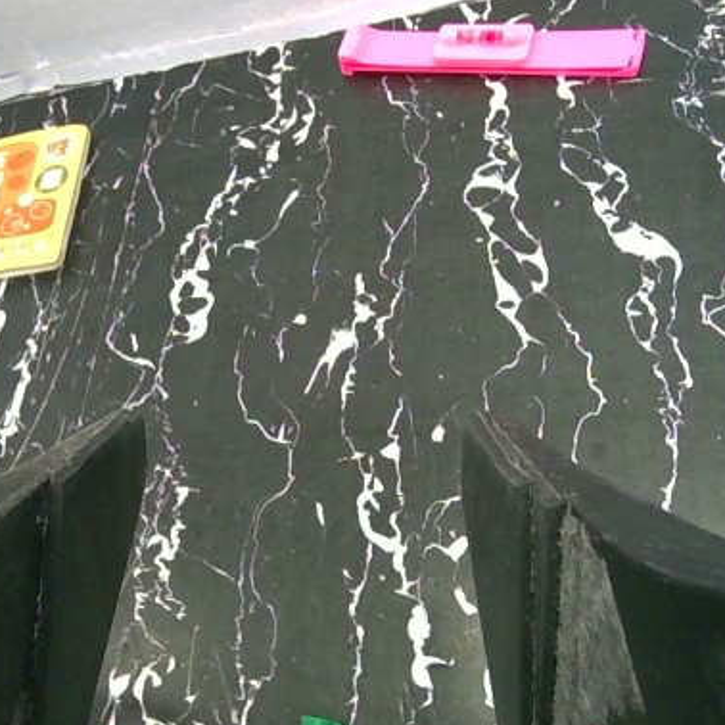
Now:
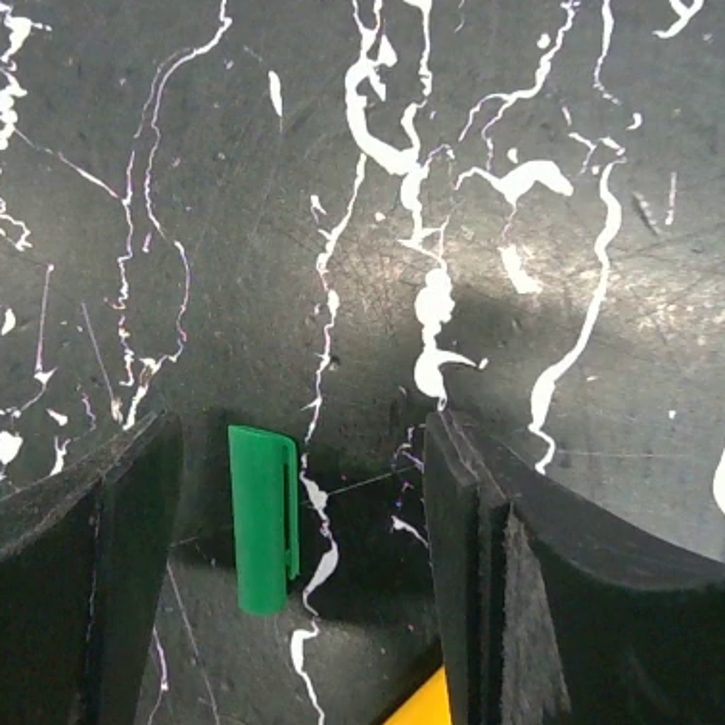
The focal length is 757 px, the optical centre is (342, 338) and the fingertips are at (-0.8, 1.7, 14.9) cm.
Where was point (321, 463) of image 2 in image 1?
out of view
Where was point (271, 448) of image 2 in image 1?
out of view
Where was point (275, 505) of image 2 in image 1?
out of view
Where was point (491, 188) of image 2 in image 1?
[443, 554]
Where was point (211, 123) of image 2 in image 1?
[286, 534]
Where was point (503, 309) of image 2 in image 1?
[459, 626]
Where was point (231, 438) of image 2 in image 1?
[303, 724]
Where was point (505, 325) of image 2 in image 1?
[461, 635]
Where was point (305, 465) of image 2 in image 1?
out of view
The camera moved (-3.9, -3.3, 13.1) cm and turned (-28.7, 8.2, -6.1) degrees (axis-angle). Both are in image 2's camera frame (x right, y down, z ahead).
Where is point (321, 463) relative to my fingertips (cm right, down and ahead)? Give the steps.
Same point in image 1: out of view, so can't triangulate
Depth ≈ 17.4 cm
Right of the camera = (x - centre x) × depth / focal length = (321 - 342) × 17.4 / 757 = -0.5 cm
Down from the camera = (y - centre y) × depth / focal length = (463 - 338) × 17.4 / 757 = 2.9 cm
Offset = (right, down, depth) - fingertips = (-0.5, 2.9, 17.4) - (-0.8, 1.7, 14.9) = (0.3, 1.2, 2.5) cm
Would the fingertips close on that exact spot? no
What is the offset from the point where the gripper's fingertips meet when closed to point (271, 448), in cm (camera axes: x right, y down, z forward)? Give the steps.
Same point in image 1: out of view, so can't triangulate
Depth ≈ 16.6 cm
Right of the camera = (x - centre x) × depth / focal length = (271 - 342) × 16.6 / 757 = -1.6 cm
Down from the camera = (y - centre y) × depth / focal length = (448 - 338) × 16.6 / 757 = 2.4 cm
Offset = (right, down, depth) - fingertips = (-1.6, 2.4, 16.6) - (-0.8, 1.7, 14.9) = (-0.8, 0.7, 1.7) cm
Would the fingertips close on that exact spot? maybe
